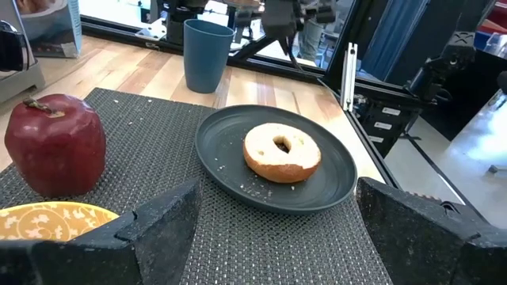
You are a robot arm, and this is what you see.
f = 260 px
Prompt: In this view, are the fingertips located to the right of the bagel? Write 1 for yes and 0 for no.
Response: 0

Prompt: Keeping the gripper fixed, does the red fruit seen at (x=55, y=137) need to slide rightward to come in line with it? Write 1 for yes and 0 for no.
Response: 1

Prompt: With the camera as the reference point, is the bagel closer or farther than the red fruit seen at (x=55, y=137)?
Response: farther

